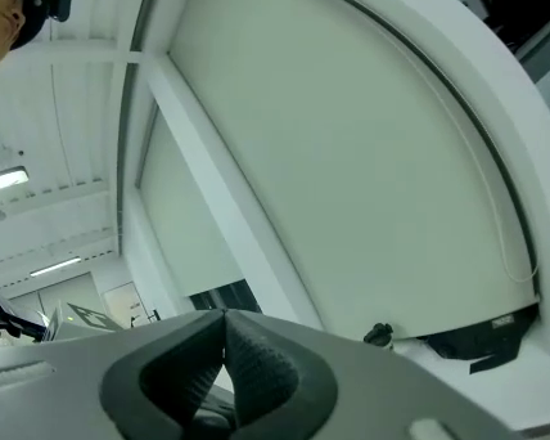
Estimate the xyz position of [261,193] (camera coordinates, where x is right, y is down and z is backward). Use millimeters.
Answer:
(-54, -110, -804)

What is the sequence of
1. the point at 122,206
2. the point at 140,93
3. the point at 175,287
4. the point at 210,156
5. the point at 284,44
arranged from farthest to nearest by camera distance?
the point at 122,206 → the point at 175,287 → the point at 140,93 → the point at 210,156 → the point at 284,44

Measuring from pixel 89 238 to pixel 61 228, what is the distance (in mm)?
761

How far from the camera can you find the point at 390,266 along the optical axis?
55.5 centimetres

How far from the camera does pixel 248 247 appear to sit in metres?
0.766

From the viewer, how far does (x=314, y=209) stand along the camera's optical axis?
0.672 meters

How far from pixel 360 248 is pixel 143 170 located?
2.154 metres

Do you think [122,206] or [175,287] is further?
[122,206]

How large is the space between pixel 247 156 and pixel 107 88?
1.484 m

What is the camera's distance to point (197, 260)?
55.26 inches

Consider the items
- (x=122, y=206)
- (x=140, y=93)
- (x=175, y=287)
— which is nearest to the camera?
(x=140, y=93)

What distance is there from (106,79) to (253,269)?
1800mm

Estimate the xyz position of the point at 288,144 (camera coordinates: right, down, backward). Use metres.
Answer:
(0.053, -0.262, -0.663)

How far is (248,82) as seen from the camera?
0.674m

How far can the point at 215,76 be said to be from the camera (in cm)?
76.7

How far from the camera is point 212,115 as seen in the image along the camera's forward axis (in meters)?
0.855

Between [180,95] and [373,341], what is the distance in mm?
1323

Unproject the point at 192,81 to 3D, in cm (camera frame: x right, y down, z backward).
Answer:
(-42.7, -78.0, -87.2)

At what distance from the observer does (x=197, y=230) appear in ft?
4.218

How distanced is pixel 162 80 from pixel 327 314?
1.456m

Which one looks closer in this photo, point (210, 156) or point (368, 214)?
point (368, 214)

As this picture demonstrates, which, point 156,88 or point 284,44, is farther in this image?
point 156,88

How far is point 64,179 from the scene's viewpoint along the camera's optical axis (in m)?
1.415
